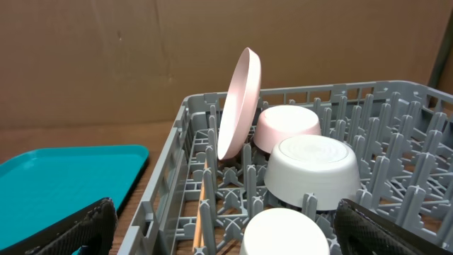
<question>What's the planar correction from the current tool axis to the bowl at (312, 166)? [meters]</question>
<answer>0.094 metres to the right; 0.071 metres down.</answer>
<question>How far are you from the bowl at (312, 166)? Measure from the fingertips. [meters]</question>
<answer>About 0.180 metres.</answer>
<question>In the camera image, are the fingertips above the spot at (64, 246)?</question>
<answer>Yes.</answer>
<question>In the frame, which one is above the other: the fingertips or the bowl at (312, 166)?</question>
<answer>The bowl at (312, 166).</answer>
